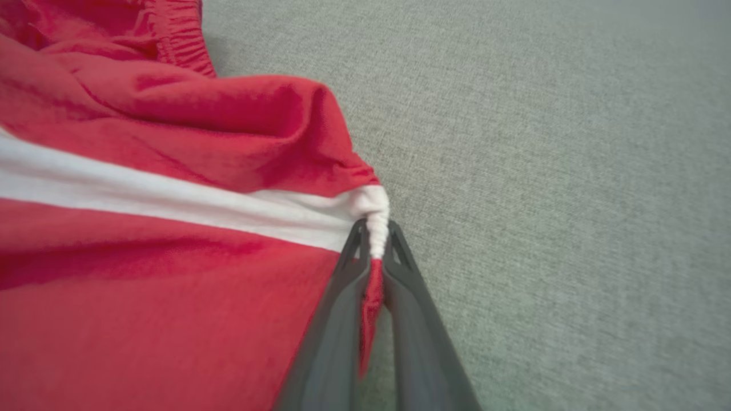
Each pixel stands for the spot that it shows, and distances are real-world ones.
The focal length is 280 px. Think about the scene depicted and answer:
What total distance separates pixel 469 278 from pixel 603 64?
0.542ft

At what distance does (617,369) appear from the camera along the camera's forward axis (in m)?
0.09

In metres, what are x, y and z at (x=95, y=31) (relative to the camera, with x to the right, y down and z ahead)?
(-0.133, -0.084, 0.132)

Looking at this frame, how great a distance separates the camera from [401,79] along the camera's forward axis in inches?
5.74

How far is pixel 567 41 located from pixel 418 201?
160mm

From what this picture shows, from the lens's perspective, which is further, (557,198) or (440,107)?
(440,107)

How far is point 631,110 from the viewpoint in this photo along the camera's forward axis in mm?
144

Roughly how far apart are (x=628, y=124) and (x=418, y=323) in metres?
0.16

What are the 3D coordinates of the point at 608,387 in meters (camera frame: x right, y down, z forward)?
(0.076, 0.058, 0.084)

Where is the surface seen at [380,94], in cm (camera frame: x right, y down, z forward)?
(0.8, -5.4, 14.0)

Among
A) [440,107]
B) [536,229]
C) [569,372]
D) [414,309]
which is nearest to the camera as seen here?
[414,309]

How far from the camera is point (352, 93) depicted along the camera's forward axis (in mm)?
139

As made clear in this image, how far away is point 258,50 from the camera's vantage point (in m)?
0.15

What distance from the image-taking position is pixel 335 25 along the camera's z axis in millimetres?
169

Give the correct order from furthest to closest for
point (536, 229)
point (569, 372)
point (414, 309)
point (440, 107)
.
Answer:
point (440, 107)
point (536, 229)
point (569, 372)
point (414, 309)

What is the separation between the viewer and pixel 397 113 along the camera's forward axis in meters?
0.13

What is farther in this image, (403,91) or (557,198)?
(403,91)

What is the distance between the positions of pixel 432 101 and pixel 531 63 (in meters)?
0.07

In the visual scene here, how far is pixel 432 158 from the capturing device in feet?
0.40

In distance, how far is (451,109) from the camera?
13.7 centimetres

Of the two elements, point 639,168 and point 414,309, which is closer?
point 414,309

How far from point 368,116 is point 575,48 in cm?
14.5

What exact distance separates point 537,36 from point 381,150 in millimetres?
141
